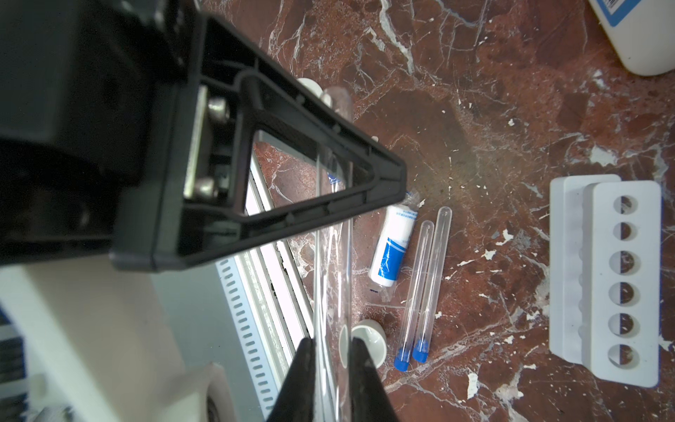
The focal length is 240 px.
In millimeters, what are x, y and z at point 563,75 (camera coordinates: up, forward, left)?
(122, 225, -222)

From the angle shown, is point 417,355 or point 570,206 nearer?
point 570,206

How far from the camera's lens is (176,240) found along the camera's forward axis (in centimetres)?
5.7

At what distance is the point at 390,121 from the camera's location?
28.3 centimetres

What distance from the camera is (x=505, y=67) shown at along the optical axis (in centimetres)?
24.2

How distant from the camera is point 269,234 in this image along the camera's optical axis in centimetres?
7.1

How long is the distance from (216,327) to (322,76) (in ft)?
1.276

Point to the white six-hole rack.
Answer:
(617, 278)

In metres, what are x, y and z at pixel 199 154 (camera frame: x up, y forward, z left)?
(0.014, 0.062, 0.033)

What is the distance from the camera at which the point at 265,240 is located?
0.070 metres

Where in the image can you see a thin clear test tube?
(334,256)

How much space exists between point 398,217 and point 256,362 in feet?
0.957

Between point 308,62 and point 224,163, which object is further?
point 308,62

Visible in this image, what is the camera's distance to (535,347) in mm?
234

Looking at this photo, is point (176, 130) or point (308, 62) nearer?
point (176, 130)

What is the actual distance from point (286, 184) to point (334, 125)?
0.840 ft

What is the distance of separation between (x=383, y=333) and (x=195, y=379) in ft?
0.724

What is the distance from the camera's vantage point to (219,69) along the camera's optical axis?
6.7 centimetres

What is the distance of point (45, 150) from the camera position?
0.039m
